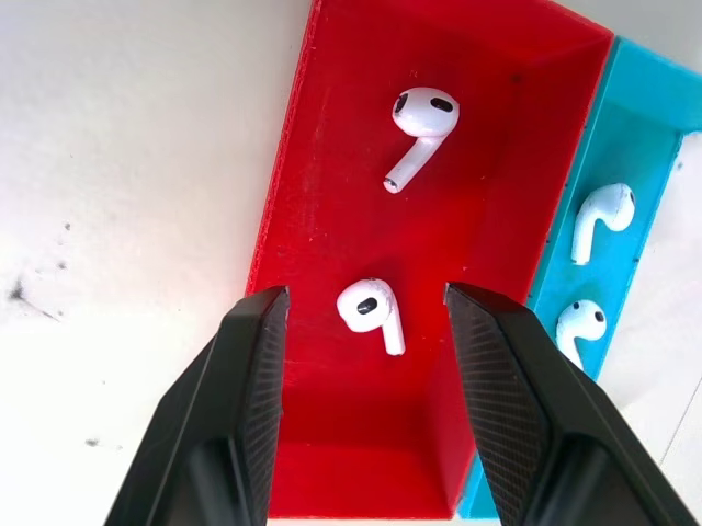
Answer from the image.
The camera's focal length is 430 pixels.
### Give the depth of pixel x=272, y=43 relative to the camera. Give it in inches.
Approximately 6.4 in

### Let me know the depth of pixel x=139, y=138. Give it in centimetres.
Approximately 15.7 cm

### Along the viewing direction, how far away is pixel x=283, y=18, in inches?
Approximately 6.4 in

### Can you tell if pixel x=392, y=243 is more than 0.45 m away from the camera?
No

